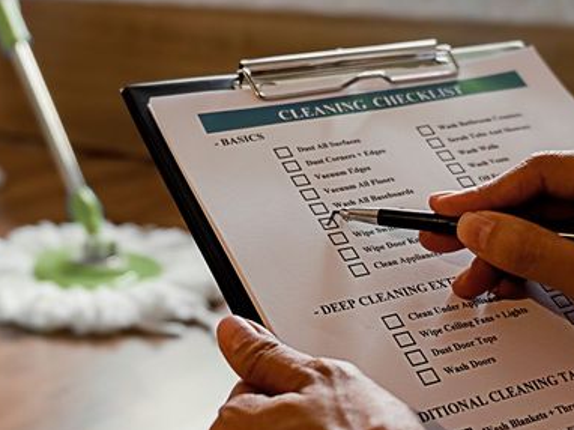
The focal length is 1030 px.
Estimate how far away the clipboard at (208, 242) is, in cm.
60.2
